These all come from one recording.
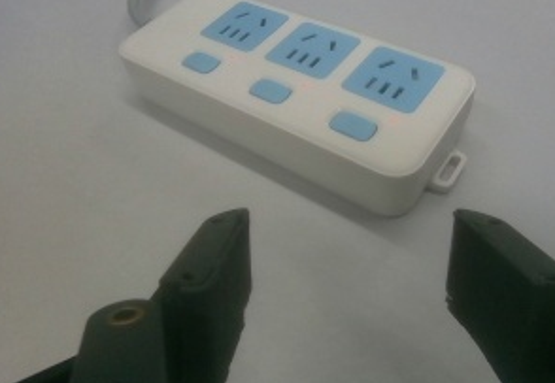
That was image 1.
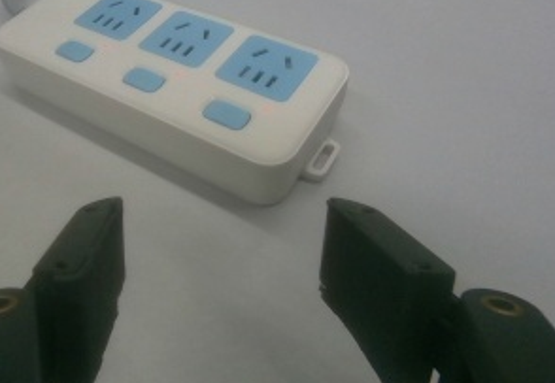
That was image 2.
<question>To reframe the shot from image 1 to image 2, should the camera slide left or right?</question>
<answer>Right.</answer>
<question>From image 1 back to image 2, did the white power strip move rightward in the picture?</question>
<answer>No.</answer>
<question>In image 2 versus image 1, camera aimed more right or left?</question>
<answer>Right.</answer>
